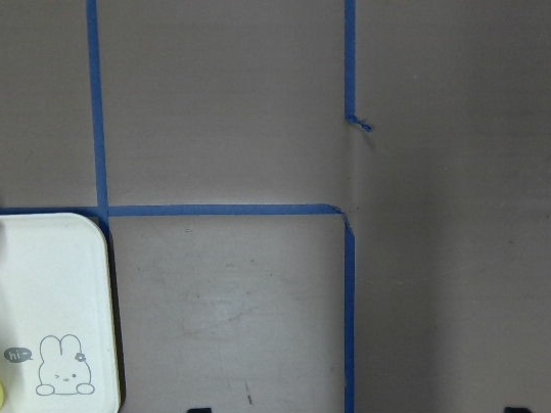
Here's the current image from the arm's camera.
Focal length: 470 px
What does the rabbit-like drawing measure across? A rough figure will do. 5 cm.
